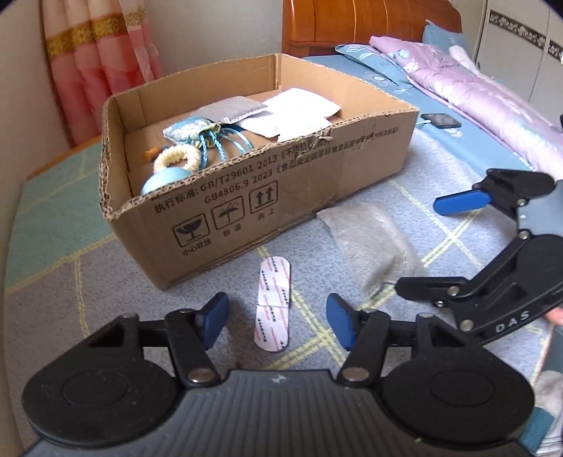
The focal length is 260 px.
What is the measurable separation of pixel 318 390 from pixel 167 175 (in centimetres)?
14.8

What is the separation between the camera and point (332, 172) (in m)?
0.181

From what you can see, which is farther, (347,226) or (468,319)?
(347,226)

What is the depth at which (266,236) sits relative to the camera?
19.0 centimetres

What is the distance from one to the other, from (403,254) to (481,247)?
111 millimetres

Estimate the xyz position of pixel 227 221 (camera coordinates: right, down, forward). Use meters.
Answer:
(-0.031, -0.009, 0.156)

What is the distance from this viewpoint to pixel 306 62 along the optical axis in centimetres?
28.4

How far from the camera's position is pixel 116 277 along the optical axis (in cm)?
17.1

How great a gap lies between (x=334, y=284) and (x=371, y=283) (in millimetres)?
26

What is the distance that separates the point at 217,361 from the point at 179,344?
77 mm

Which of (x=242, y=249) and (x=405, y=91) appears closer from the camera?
(x=242, y=249)

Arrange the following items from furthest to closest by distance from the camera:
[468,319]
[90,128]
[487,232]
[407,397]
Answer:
[90,128]
[487,232]
[468,319]
[407,397]

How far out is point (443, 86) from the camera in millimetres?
693

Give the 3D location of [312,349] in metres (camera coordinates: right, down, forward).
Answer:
(0.020, 0.068, 0.146)

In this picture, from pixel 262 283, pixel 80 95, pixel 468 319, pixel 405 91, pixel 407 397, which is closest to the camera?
pixel 407 397

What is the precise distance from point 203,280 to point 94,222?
0.134 metres

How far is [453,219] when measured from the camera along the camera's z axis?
0.216 metres

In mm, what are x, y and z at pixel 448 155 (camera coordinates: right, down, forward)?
(219, -104, 275)

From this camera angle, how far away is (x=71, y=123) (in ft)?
1.645

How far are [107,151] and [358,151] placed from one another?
0.185 m

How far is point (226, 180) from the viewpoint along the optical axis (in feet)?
0.435

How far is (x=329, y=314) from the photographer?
13.5 centimetres

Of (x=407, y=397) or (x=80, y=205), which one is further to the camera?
(x=80, y=205)
